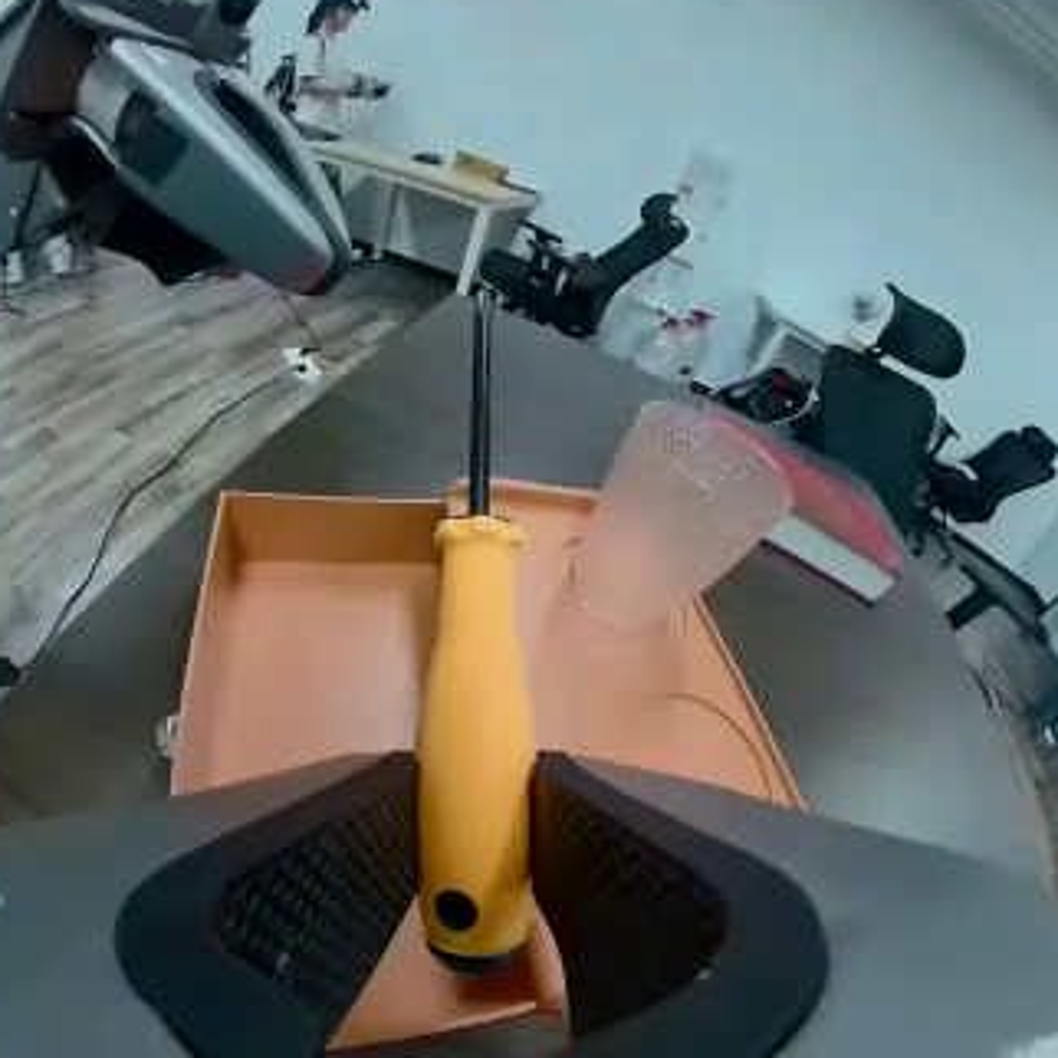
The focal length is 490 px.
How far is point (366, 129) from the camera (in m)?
2.593
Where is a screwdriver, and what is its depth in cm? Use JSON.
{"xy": [478, 717], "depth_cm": 10.1}
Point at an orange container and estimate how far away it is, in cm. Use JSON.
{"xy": [320, 606], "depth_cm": 27.3}
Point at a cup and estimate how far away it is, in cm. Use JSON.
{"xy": [691, 494], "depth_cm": 18.1}
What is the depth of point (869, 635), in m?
0.422
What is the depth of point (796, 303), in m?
2.412
